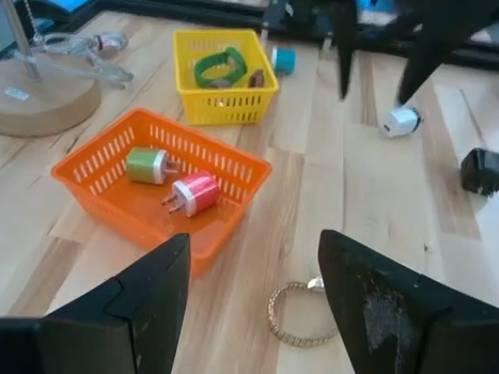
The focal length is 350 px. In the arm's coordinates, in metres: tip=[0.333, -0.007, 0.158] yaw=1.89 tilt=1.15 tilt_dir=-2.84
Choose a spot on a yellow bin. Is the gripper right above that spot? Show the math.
Yellow bin: at (233, 106)
Spot straight below the gripper: below the image
Gap right in the image ≈ 0.001 m
Gap up in the image ≈ 0.287 m
Image right, in the arm's axes = (cos(yaw), sin(yaw)) = (cos(1.89), sin(1.89)) = (-0.314, 0.949)
Image up, in the arm's axes = (-sin(yaw), cos(yaw)) = (-0.949, -0.314)
Move = gap right * image right + gap up * image up = 0.001 * (-0.314, 0.949) + 0.287 * (-0.949, -0.314) = (-0.273, -0.089) m
New position = tip + move = (0.333, -0.007) + (-0.273, -0.089) = (0.060, -0.096) m
Length of the move = sqrt((-0.273)^2 + (-0.089)^2) = 0.287 m
Lined up (within 0.02 m)? 0.287 >= 0.02, so no
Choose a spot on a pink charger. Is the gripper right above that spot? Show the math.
Pink charger: at (196, 193)
Spot straight below the gripper: below the image
Gap right in the image ≈ -0.032 m
Gap up in the image ≈ 0.151 m
Image right, in the arm's axes = (cos(yaw), sin(yaw)) = (cos(1.89), sin(1.89)) = (-0.314, 0.949)
Image up, in the arm's axes = (-sin(yaw), cos(yaw)) = (-0.949, -0.314)
Move = gap right * image right + gap up * image up = -0.032 * (-0.314, 0.949) + 0.151 * (-0.949, -0.314) = (-0.133, -0.078) m
New position = tip + move = (0.333, -0.007) + (-0.133, -0.078) = (0.200, -0.085) m
Length of the move = sqrt((-0.133)^2 + (-0.078)^2) = 0.154 m
Lined up (within 0.02 m)? 0.154 >= 0.02, so no
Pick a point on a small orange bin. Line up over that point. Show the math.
Small orange bin: at (122, 192)
Spot straight below the gripper: below the image
Gap right in the image ≈ -0.106 m
Gap up in the image ≈ 0.172 m
Image right, in the arm's axes = (cos(yaw), sin(yaw)) = (cos(1.89), sin(1.89)) = (-0.314, 0.949)
Image up, in the arm's axes = (-sin(yaw), cos(yaw)) = (-0.949, -0.314)
Move = gap right * image right + gap up * image up = -0.106 * (-0.314, 0.949) + 0.172 * (-0.949, -0.314) = (-0.130, -0.155) m
New position = tip + move = (0.333, -0.007) + (-0.130, -0.155) = (0.203, -0.162) m
Length of the move = sqrt((-0.130)^2 + (-0.155)^2) = 0.202 m
Lined up before the move (within 0.02 m)? 0.202 >= 0.02, so no
